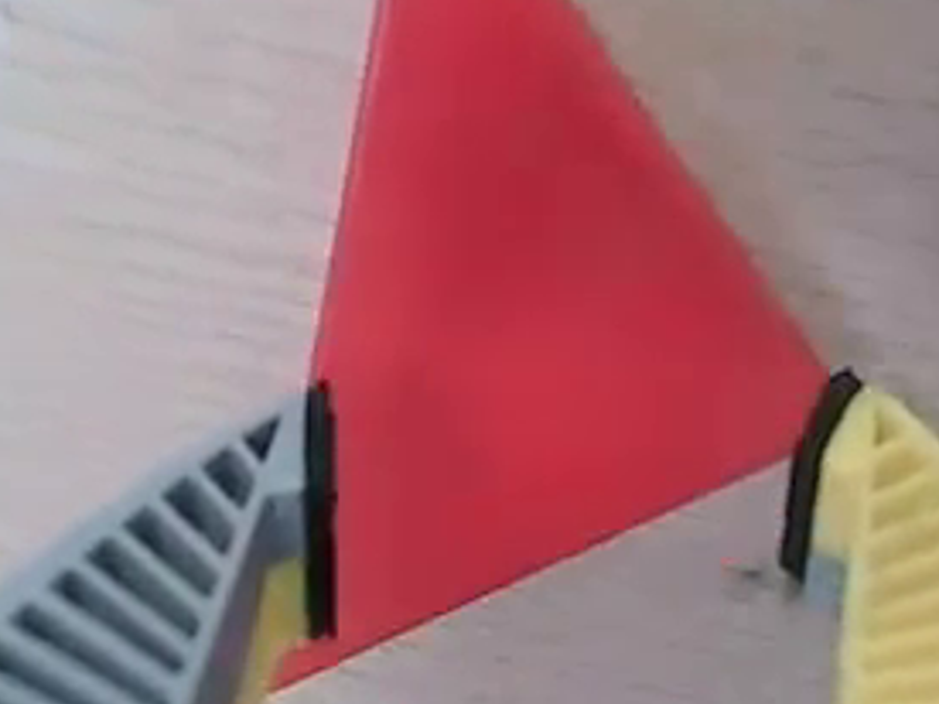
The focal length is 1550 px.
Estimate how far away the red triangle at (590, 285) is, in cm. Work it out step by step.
Real size ≈ 4.4 cm
Edge pixels: (331, 241), (796, 321)
Size in pixels = √((796 − 331)² + (321 − 241)²) = 472 px
Distance from the camera = focal length × real size / size in pixels = 1550 × 4.4 / 472 = 14.4 cm
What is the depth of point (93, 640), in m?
0.095
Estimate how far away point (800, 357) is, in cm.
14.7
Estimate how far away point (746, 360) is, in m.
0.147
